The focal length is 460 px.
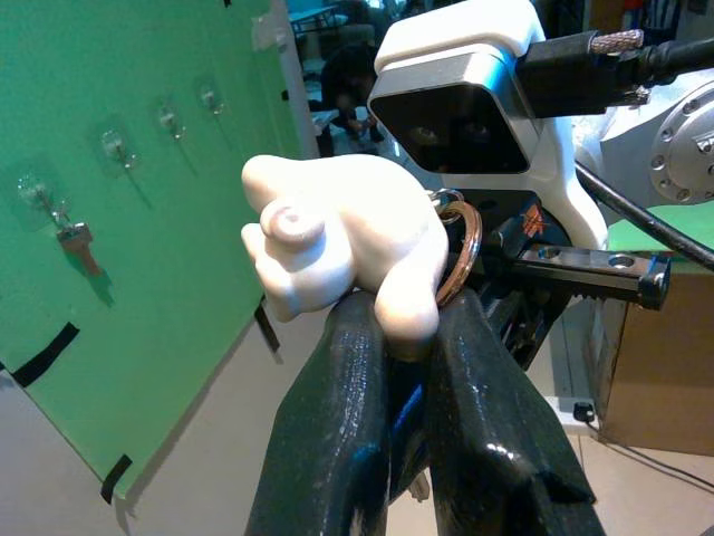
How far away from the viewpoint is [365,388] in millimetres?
67

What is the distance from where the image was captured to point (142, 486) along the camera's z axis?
1.582 feet

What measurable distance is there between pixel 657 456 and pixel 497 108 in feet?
3.705

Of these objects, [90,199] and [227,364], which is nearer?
[90,199]

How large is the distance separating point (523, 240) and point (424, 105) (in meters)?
0.052

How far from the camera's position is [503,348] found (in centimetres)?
7.5

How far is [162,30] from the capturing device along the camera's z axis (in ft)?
1.648

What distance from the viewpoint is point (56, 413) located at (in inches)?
15.23

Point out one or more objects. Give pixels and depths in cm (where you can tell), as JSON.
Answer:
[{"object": "coppery metal ring", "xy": [468, 251]}, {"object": "smooth matt white charm", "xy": [347, 239], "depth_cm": 9.4}]

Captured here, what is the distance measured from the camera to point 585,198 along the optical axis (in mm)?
154

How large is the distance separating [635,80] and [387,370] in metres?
0.092

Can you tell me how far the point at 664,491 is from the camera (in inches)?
35.50

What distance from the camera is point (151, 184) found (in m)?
0.488

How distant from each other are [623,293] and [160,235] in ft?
1.577

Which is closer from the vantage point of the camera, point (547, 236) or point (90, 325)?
point (547, 236)

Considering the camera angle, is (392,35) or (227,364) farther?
(227,364)

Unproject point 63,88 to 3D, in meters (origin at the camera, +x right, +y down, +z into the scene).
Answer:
(-0.255, -0.158, 0.389)

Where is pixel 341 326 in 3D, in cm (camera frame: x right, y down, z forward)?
(-0.3, 1.0, 7.9)
